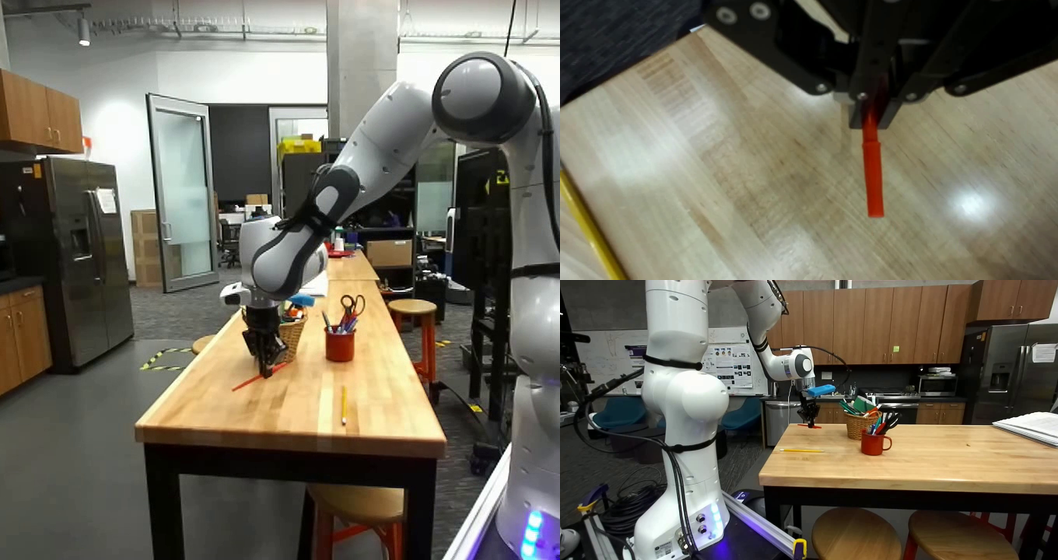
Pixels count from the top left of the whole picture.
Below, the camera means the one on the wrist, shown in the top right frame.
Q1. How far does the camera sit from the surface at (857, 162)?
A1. 18.5 cm, roughly.

